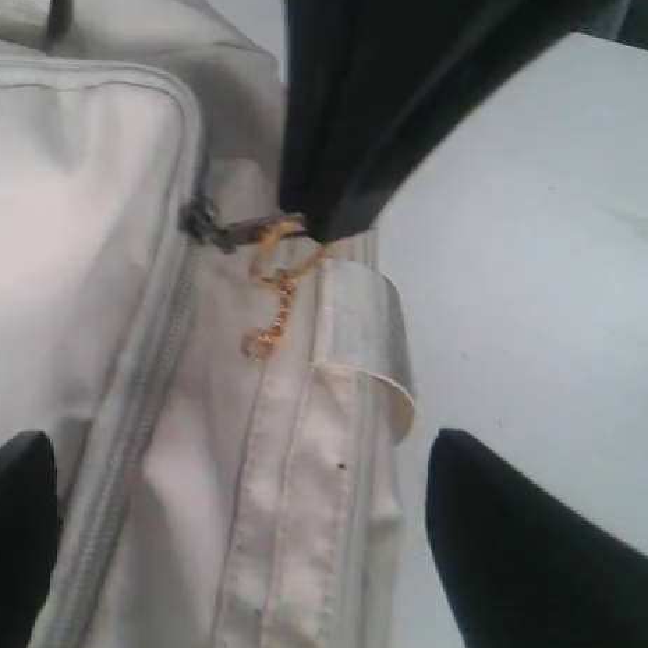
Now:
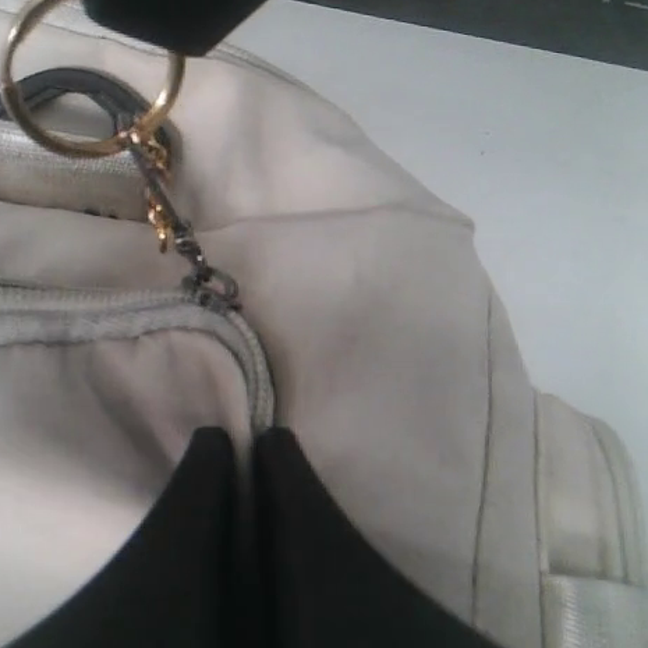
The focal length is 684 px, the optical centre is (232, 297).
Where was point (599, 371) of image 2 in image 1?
[427, 232]
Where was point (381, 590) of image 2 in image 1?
on the gripper
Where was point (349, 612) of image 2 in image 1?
on the gripper
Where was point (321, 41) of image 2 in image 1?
out of view
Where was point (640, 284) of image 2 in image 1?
[465, 170]
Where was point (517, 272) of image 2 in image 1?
hidden
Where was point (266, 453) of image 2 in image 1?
on the gripper
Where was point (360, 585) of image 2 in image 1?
on the gripper
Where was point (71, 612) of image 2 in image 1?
on the gripper
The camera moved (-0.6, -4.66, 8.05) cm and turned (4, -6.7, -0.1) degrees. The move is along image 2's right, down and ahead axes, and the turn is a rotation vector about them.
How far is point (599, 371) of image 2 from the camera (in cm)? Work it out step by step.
Match in image 1: (427, 232)
Lens distortion: small
Without the rotation = (427, 232) rotated by (-4, 6.7, 0.1) degrees = (516, 279)
Disparity in y = 279 - 371 = -92 px
Pixels from centre = 279 - 297 = -18 px
Depth = (focal length * move down - pixels from centre * move ahead) / disparity = (684 * (-4.66) - (-18) * 8.05) / (-92) = (-3187.44 - (-144.9)) / (-92) = -3042.54 / (-92) = 33.1 cm
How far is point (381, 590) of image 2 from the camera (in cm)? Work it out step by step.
Match in image 1: it moves with the camera, so can't triangulate
Estimated depth ~ 7.1 cm
